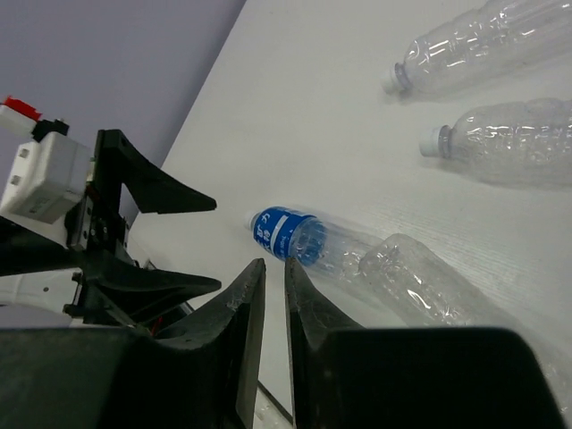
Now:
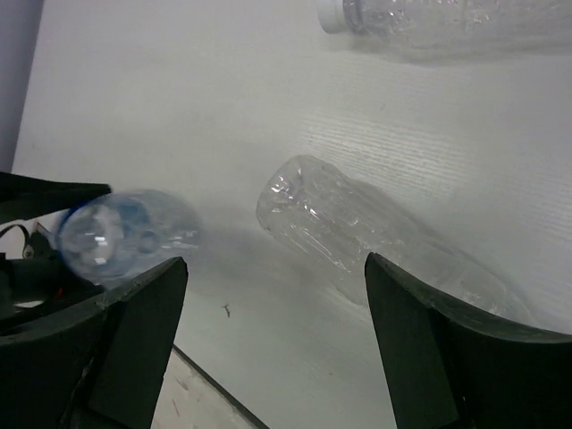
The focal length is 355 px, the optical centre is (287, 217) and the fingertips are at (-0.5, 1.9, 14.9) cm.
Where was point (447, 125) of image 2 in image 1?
[511, 229]
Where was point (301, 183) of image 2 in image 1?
[397, 254]
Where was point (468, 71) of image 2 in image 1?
[529, 195]
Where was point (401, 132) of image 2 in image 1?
[475, 229]
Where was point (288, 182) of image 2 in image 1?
[389, 251]
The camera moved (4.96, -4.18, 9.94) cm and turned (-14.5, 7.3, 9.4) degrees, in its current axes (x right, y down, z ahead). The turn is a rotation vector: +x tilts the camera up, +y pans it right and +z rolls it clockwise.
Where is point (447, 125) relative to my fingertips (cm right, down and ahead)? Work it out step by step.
Same point in image 1: (511, 229)
Lens distortion: small
With the camera's turn undone = (511, 229) rotated by (14.5, -7.3, -9.4) degrees = (451, 108)
Parallax in y = 108 - 125 = -17 px
Pixels from centre = 108 - 217 = -109 px
Depth = (focal length * move down - pixels from centre * move ahead) / parallax = (355 * (-4.18) - (-109) * 9.94) / (-17) = (-1483.9 - (-1083.46)) / (-17) = -400.44 / (-17) = 23.6 cm
Right of the camera = (x - centre x) * depth / focal length = (447 - 287) * 23.6 / 355 = 10.6 cm
Down from the camera = (y - centre y) * depth / focal length = (125 - 217) * 23.6 / 355 = -6.1 cm
From the fingertips = (right, down, depth) - fingertips = (10.6, -6.1, 23.6) - (-0.5, 1.9, 14.9) = (11.1, -8.0, 8.7) cm
If I closed now, would that point be between the fingertips? no
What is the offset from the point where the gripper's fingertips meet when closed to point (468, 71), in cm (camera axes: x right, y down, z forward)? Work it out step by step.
Same point in image 1: (529, 195)
Lens distortion: small
With the camera's turn undone = (529, 195) rotated by (14.5, -7.3, -9.4) degrees = (466, 71)
Parallax in x = 466 - 468 = -2 px, too small to triangulate
Depth: about 22.6 cm
Right of the camera: about 11.7 cm
Down from the camera: about -9.4 cm
From the fingertips = (right, down, depth) - fingertips = (11.7, -9.4, 22.6) - (-0.5, 1.9, 14.9) = (12.2, -11.3, 7.7) cm
If I closed now, would that point be between the fingertips? no
